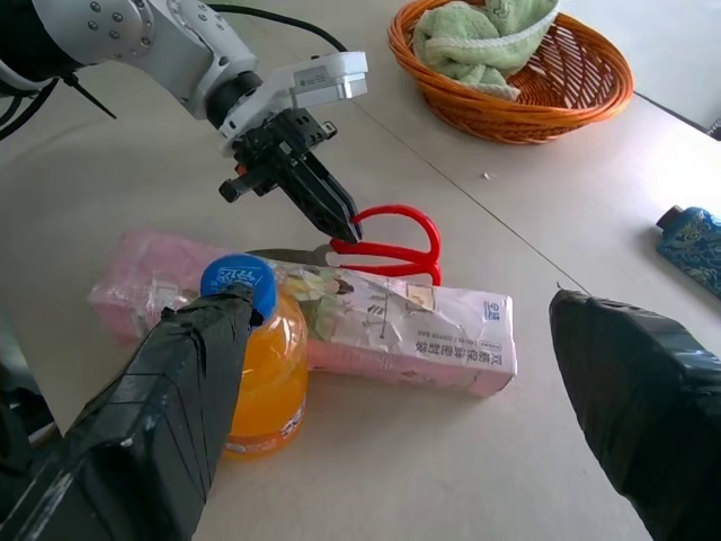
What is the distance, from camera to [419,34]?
0.51 m

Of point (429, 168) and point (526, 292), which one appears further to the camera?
point (429, 168)

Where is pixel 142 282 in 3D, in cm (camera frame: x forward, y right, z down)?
(29.2, -14.1, 0.7)

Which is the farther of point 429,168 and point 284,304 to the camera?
point 429,168

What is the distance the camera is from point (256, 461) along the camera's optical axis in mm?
275

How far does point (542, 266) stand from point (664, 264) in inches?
5.10

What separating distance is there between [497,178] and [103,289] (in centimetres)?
38.0

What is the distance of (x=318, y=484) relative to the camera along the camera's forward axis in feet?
0.89

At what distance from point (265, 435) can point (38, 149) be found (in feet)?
1.17

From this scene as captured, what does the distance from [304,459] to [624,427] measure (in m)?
0.24

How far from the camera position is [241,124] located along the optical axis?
0.29 metres

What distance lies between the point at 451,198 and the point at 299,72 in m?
0.22

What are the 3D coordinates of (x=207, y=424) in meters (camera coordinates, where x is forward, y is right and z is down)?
(0.074, -0.025, 0.026)

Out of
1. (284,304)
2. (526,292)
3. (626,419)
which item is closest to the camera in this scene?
(626,419)

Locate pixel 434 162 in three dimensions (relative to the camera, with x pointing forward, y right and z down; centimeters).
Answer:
(47.1, 8.4, -11.5)

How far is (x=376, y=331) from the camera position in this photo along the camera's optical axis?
0.29 meters

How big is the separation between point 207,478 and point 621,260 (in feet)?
1.48

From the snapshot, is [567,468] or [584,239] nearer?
[567,468]

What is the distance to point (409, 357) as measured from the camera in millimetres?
288

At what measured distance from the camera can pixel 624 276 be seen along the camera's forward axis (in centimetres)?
41.2

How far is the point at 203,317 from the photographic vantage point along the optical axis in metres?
0.08

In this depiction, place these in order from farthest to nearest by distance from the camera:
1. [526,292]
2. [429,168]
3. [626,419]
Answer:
1. [429,168]
2. [526,292]
3. [626,419]

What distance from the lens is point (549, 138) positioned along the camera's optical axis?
1.625ft
